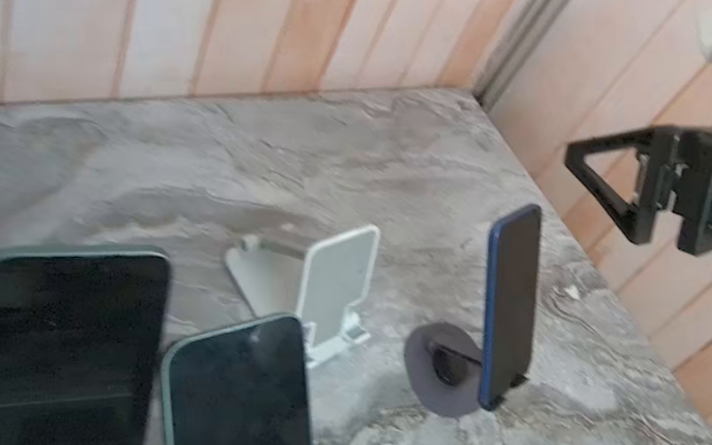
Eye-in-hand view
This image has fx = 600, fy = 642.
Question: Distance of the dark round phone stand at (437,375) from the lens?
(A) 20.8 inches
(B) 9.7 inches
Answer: A

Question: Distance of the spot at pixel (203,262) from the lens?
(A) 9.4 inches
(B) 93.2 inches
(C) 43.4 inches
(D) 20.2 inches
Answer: D

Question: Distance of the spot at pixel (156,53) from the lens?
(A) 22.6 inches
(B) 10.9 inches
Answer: A

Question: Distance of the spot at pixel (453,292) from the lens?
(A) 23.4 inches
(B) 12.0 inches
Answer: A

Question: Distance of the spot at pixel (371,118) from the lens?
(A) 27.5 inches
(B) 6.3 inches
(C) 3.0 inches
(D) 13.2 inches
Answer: A

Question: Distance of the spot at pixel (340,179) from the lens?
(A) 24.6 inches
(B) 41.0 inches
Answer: A

